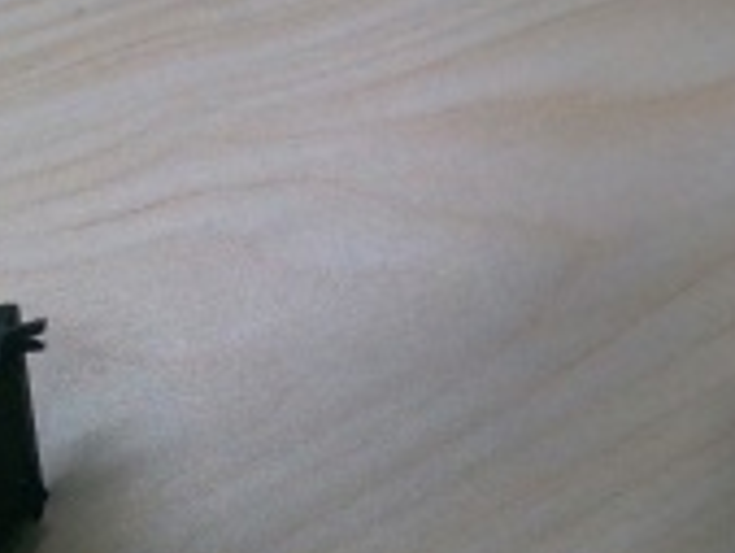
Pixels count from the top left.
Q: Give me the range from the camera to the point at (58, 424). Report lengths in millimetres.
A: 103 millimetres
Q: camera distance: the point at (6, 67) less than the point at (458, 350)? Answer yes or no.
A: No
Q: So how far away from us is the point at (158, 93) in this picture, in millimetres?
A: 125 millimetres
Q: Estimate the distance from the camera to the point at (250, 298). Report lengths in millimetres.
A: 110 millimetres
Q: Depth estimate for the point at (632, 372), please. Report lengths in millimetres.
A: 105 millimetres
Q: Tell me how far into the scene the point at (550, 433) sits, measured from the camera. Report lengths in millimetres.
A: 102 millimetres
